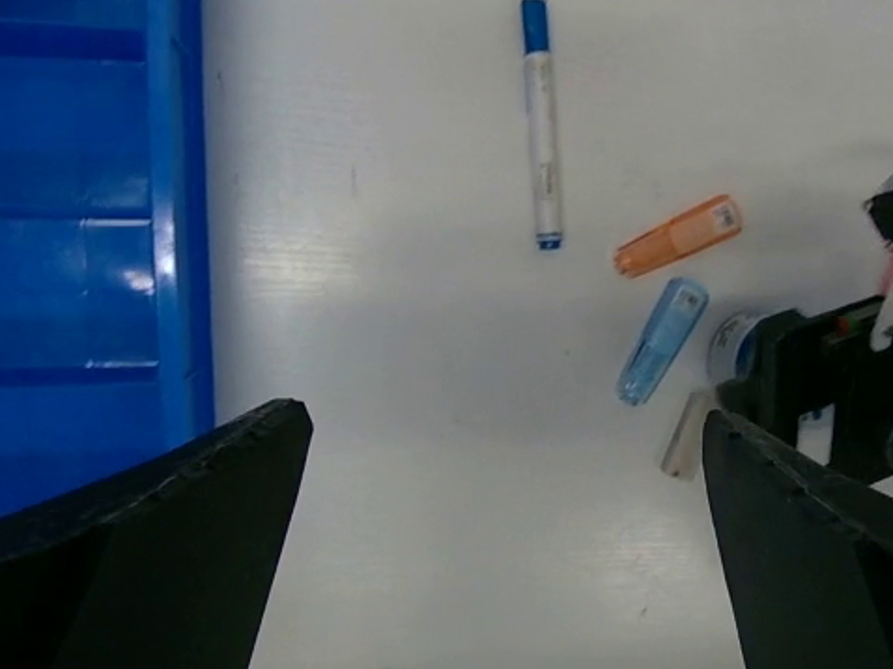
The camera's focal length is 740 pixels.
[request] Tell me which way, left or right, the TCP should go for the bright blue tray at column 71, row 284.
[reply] Left.
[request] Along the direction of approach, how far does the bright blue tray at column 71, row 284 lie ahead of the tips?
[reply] Around 18.4 centimetres.
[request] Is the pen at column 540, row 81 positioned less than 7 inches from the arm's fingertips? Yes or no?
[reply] No.
